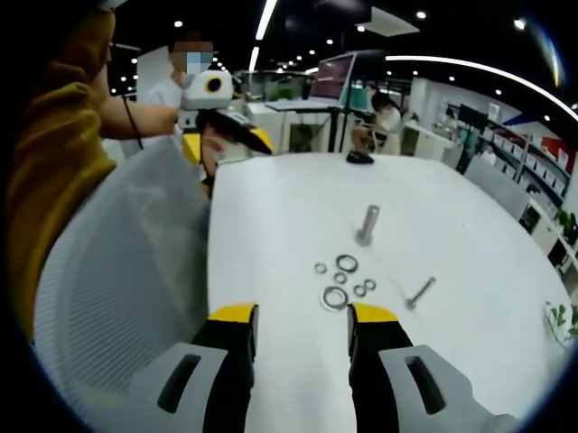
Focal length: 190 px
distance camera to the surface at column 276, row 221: 13 inches.
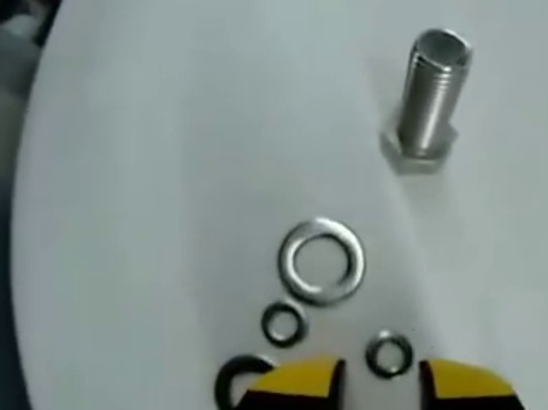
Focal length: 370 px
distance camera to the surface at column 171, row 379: 6 inches.
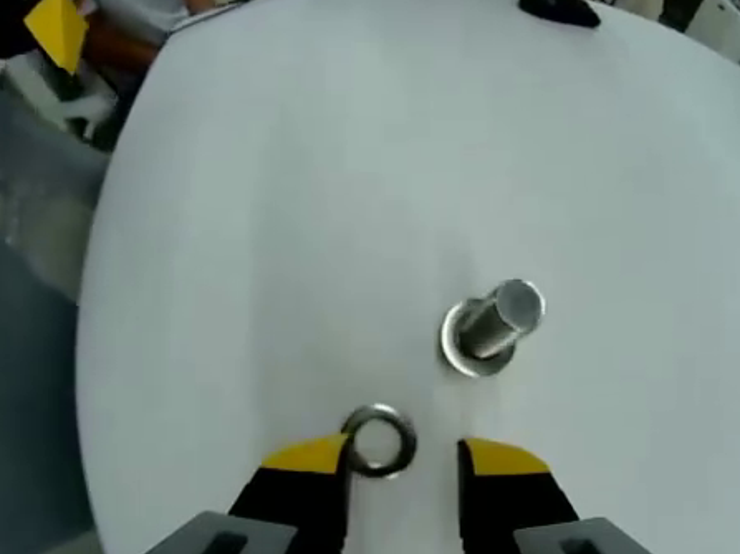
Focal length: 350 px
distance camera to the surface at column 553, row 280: 7 inches.
